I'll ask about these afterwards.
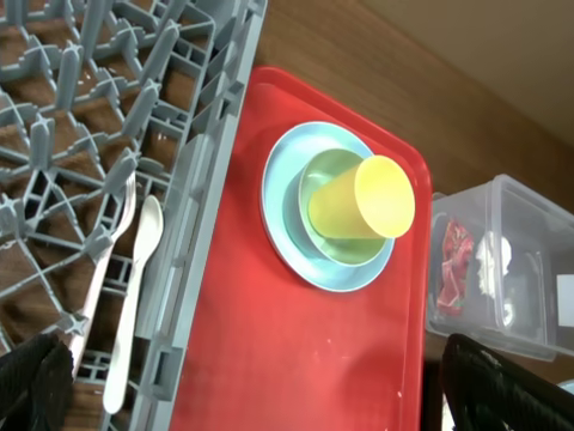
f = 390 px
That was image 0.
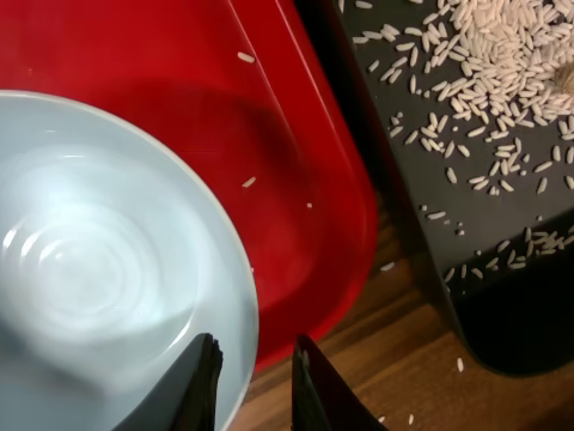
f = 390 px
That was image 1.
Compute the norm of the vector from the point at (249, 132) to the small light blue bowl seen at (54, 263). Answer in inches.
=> 3.4 inches
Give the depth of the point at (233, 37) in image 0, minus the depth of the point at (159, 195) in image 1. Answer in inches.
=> 7.6 inches
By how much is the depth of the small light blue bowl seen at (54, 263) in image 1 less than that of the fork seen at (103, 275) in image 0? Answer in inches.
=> 5.1 inches
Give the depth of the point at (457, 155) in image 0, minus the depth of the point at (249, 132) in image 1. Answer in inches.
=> 18.7 inches
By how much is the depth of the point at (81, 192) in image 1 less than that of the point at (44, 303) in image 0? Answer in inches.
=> 5.5 inches
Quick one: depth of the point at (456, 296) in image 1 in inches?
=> 6.7 inches
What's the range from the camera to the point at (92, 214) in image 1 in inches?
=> 5.2 inches
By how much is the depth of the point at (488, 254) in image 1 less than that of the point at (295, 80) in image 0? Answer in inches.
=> 10.5 inches
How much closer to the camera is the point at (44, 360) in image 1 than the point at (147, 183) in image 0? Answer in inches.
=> 6.8 inches
